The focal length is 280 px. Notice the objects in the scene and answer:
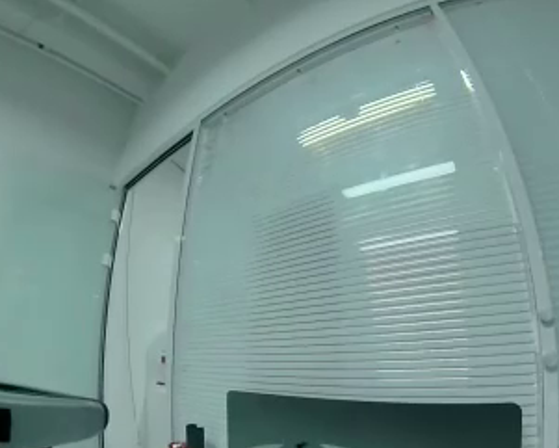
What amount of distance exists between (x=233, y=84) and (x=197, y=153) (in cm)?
40.3

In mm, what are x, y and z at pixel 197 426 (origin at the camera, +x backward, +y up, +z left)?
(-756, -651, 293)

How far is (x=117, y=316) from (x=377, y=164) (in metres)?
1.91

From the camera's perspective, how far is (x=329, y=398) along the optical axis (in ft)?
1.95

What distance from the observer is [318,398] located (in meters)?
0.59

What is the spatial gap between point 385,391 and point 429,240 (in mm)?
374

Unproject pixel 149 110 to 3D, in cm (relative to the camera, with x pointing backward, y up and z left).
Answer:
(-222.2, 94.0, 103.0)

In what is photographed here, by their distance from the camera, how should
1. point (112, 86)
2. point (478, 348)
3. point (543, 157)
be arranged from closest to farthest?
point (478, 348) < point (543, 157) < point (112, 86)

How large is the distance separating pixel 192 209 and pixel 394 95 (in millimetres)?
937

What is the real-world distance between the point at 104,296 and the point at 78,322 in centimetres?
24.6

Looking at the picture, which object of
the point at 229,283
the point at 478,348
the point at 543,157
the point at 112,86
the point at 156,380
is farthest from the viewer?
the point at 112,86

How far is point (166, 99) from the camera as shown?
2.06m

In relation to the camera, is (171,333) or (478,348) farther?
(171,333)

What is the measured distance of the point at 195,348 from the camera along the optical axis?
0.96 m

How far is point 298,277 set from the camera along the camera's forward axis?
805 mm

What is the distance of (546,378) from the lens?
1.125 feet

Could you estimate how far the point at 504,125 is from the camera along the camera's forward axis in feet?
2.01

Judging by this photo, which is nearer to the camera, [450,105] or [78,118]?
[450,105]

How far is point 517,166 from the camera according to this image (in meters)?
0.55

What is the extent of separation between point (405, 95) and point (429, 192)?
36.7 cm

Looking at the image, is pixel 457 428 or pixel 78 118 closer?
pixel 457 428

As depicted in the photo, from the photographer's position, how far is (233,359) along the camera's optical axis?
2.728ft

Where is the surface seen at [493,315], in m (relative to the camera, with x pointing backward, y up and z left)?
(-0.466, -0.165, -0.447)
